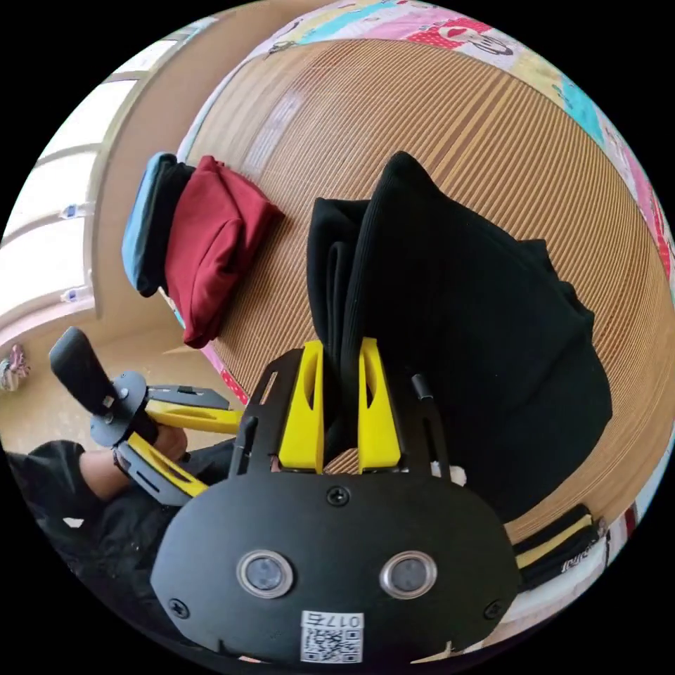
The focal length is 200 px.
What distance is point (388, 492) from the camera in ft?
0.147

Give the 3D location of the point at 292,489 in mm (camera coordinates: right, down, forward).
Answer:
(-12, 40, 46)

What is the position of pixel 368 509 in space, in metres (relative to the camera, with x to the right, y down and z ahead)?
(0.009, 0.043, 0.041)

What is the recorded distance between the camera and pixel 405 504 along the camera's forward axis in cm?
4.1

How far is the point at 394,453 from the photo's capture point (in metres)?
0.061

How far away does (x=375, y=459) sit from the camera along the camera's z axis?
0.060 metres

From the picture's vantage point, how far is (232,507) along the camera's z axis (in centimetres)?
4.0

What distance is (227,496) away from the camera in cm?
4.2

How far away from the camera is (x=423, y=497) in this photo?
4.2 cm

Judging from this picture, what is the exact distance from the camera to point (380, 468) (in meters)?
0.059

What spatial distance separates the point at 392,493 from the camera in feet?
0.146

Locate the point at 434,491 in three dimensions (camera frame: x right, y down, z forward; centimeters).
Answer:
(2.9, 4.2, 4.4)

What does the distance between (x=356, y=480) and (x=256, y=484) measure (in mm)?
29
